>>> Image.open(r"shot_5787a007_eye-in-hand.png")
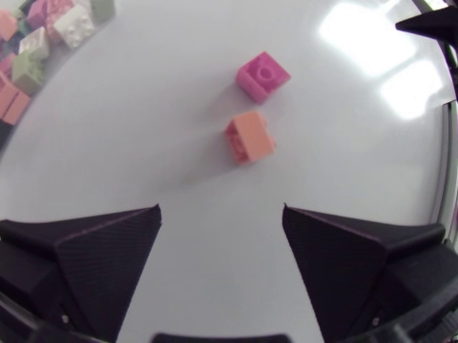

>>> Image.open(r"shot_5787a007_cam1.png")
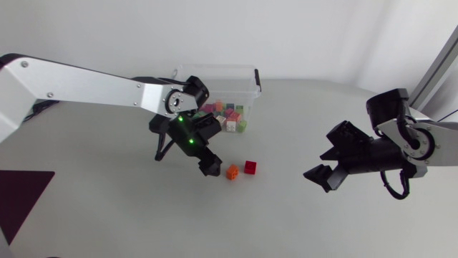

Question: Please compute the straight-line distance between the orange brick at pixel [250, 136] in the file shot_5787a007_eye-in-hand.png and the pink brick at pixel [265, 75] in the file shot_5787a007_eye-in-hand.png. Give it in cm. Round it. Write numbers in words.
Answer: six centimetres

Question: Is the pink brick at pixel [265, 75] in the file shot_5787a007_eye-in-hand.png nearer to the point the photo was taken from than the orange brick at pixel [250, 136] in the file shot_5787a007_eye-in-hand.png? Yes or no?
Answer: no

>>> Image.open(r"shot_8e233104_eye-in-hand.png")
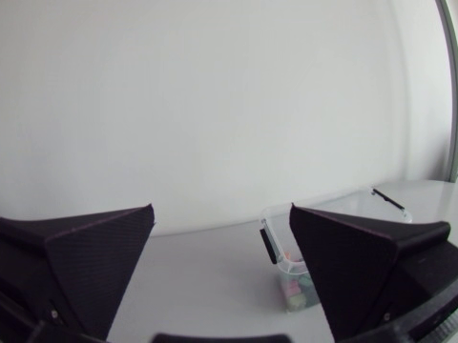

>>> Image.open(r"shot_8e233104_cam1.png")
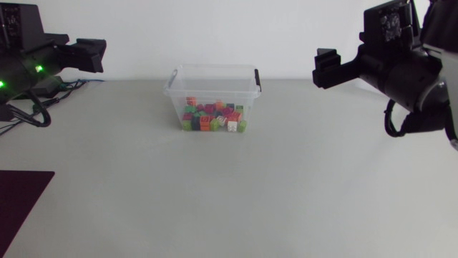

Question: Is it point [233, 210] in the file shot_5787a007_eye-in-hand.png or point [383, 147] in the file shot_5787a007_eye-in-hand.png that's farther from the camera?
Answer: point [383, 147] in the file shot_5787a007_eye-in-hand.png

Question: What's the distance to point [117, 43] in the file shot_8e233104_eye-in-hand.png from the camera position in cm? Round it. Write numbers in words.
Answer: forty-nine centimetres

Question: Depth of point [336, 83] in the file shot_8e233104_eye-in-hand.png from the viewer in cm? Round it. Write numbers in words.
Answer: sixty-three centimetres

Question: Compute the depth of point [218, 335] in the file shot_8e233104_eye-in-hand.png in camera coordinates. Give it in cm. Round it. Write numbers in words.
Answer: thirty-four centimetres

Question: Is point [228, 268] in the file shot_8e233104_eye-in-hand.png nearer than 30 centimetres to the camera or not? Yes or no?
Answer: no

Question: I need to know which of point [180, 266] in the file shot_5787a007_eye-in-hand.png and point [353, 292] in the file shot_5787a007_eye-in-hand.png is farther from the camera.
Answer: point [180, 266] in the file shot_5787a007_eye-in-hand.png

